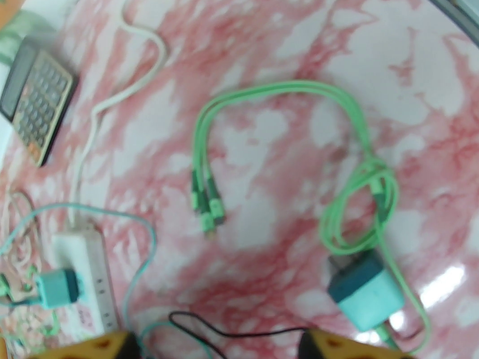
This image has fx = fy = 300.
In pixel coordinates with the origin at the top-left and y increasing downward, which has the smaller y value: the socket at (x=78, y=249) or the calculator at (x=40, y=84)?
the calculator

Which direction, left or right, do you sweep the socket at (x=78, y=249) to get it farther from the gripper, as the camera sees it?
left

